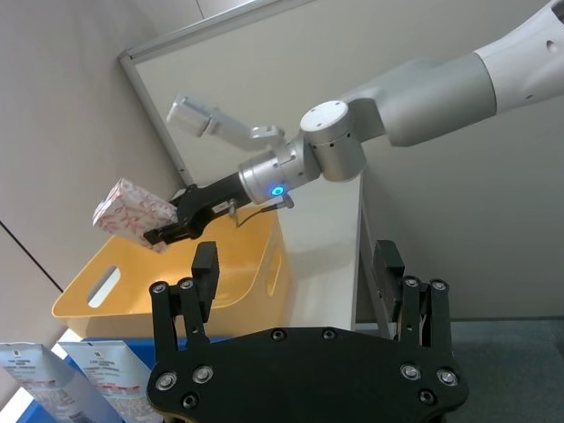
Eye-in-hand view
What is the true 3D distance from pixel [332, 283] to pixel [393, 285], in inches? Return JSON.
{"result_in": 16.3}

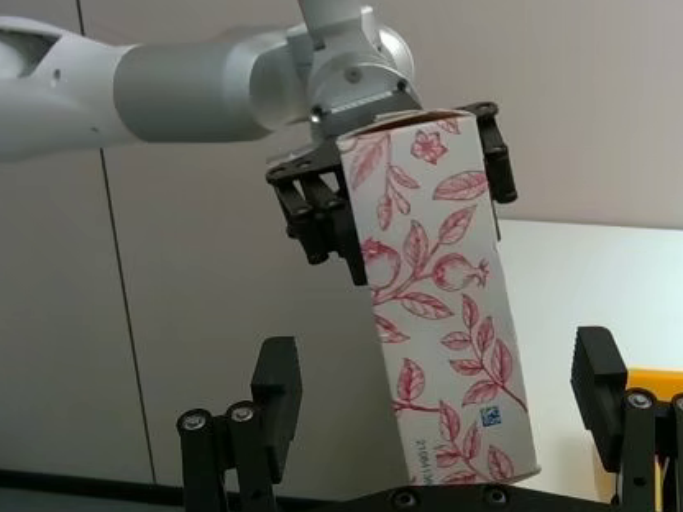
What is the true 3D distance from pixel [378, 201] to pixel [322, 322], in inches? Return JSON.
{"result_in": 35.8}

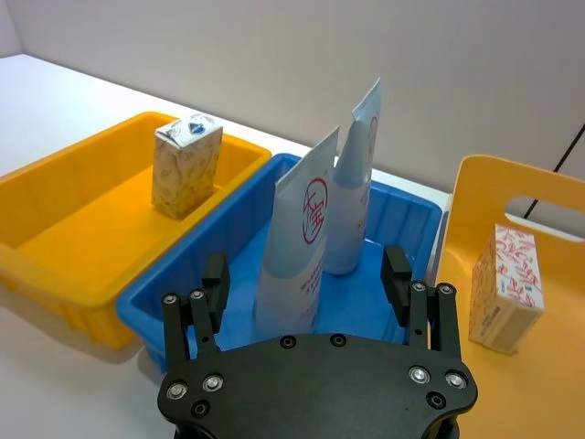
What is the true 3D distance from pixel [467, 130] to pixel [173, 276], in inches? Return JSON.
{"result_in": 15.1}

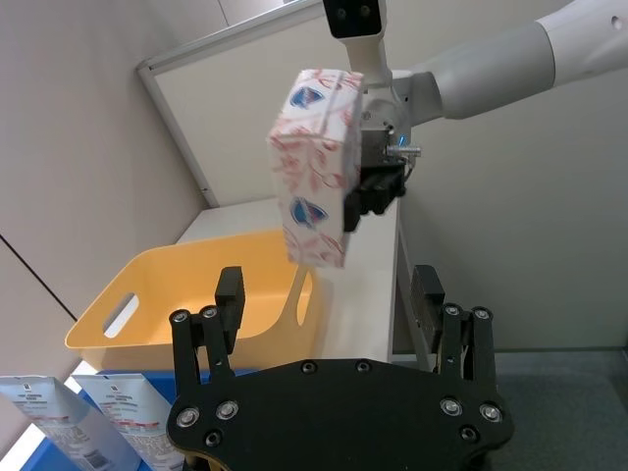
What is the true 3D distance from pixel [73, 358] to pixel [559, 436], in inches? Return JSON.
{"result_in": 47.5}

